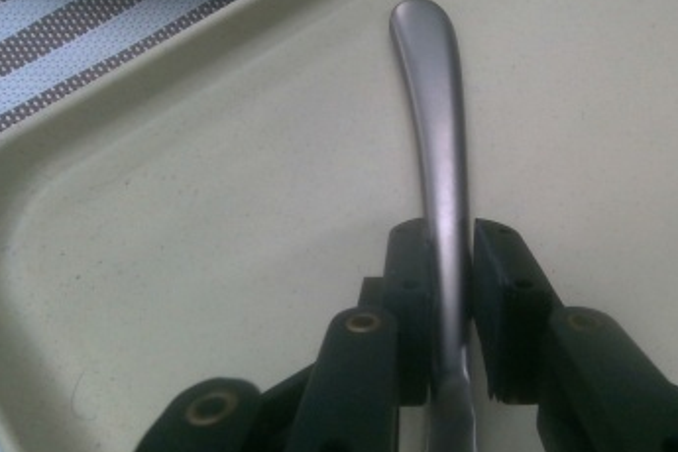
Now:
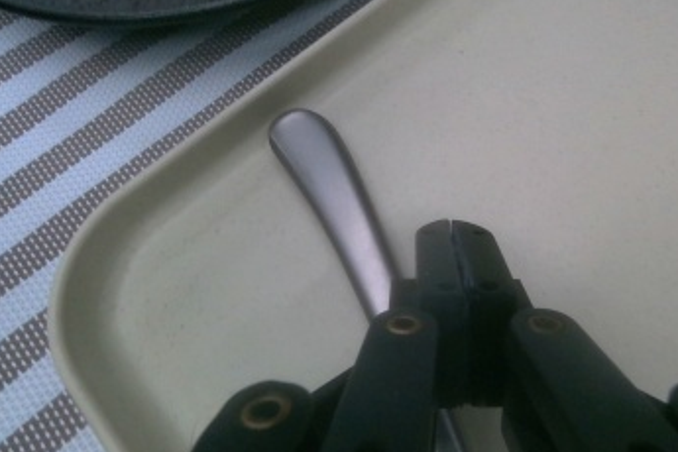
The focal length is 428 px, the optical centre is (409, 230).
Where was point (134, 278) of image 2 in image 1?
[31, 221]
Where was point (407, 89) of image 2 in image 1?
[348, 58]
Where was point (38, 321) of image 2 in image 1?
out of view
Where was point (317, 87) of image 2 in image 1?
[251, 43]
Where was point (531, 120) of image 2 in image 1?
[470, 109]
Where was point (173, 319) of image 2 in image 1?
[70, 268]
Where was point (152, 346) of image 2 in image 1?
[43, 294]
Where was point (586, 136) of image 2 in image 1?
[522, 134]
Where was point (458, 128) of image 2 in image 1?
[394, 107]
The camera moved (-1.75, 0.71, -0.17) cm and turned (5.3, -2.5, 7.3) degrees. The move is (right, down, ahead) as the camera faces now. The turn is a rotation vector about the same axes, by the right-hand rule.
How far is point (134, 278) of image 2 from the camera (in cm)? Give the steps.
Match in image 1: (31, 221)
Lens distortion: small
With the camera's turn undone = (31, 221) rotated by (-5.3, 2.5, -7.3) degrees = (65, 306)
Parallax in x = 65 − 134 = -69 px
Pixels from centre = 65 − 409 = -344 px
Depth = (focal length × move right − pixels from centre × move ahead) ÷ parallax = (428 × (-1.75) − (-344) × (-0.17)) ÷ (-69) = (-749 − 58.48) ÷ (-69) = -807.48 ÷ (-69) = 11.7 cm
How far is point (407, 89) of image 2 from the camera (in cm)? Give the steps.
Match in image 1: (348, 58)
Lens distortion: small
With the camera's turn undone = (348, 58) rotated by (-5.3, 2.5, -7.3) degrees = (350, 111)
Parallax in x = 350 − 407 = -57 px
Pixels from centre = 350 − 409 = -59 px
Depth = (focal length × move right − pixels from centre × move ahead) ÷ parallax = (428 × (-1.75) − (-59) × (-0.17)) ÷ (-57) = (-749 − 10.03) ÷ (-57) = -759.03 ÷ (-57) = 13.3 cm
